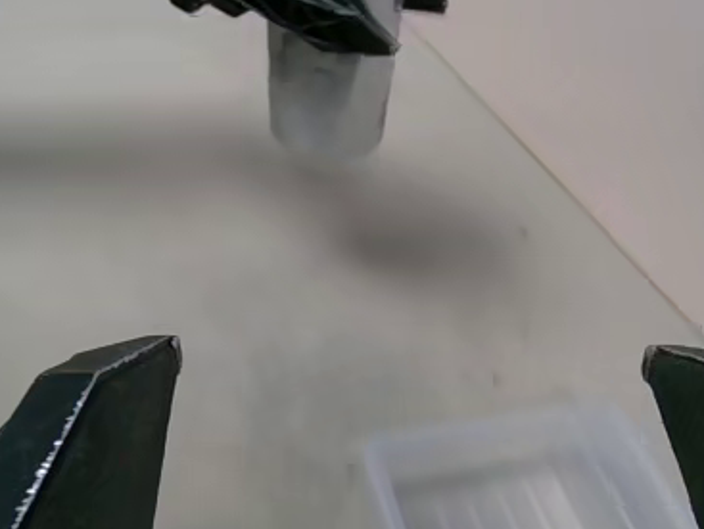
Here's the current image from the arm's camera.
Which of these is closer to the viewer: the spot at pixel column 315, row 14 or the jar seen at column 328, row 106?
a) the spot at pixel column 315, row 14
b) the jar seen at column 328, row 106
a
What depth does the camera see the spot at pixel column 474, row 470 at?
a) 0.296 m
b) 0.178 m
a
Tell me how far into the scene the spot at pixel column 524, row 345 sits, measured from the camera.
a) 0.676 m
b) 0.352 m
b
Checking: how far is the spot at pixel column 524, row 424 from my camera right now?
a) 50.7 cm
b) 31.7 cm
b
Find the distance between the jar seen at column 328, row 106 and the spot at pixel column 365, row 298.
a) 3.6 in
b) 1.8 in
a
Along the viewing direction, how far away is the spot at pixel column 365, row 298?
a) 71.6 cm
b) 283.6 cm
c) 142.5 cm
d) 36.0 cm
d
